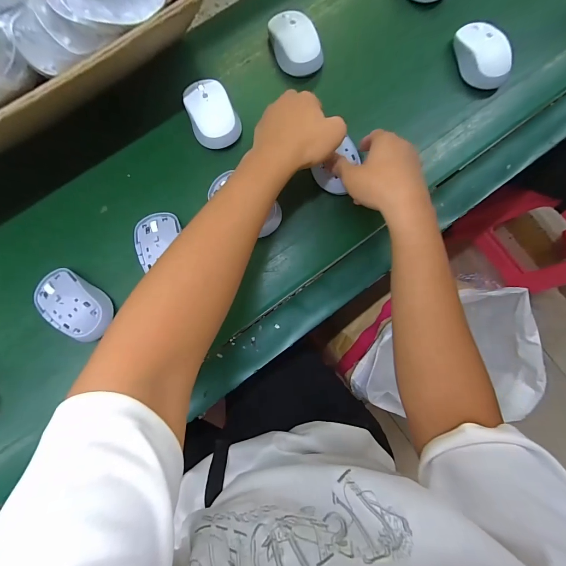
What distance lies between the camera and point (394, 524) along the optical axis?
249mm

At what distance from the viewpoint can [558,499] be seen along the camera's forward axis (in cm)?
22.9

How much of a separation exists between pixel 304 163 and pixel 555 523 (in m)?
0.346

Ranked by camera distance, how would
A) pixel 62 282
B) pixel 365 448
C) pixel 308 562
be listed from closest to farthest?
pixel 308 562
pixel 62 282
pixel 365 448

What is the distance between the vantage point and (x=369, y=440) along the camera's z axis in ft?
1.628

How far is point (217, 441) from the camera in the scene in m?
0.480

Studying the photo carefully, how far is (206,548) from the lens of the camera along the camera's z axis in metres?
0.243

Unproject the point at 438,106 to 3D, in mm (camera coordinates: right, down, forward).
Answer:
(219, -248, 441)

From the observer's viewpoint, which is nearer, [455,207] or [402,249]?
[402,249]

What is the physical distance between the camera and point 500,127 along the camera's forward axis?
17.23 inches

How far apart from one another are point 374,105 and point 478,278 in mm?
731

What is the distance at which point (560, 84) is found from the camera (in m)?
0.448

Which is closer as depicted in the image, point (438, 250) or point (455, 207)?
point (438, 250)

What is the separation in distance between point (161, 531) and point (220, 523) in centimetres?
13.3

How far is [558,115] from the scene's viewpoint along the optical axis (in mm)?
435

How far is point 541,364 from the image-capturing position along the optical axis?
0.611 metres

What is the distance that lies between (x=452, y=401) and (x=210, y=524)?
251 mm

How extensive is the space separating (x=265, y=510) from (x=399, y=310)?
24.5 centimetres

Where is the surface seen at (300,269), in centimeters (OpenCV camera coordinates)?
(2.4, -1.8, 42.6)

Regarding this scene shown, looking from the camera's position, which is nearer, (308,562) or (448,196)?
(308,562)

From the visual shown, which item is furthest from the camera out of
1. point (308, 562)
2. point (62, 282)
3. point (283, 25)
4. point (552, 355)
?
point (552, 355)

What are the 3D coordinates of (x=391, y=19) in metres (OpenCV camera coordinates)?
(0.162, -0.391, 0.467)

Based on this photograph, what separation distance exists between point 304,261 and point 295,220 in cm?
5.8
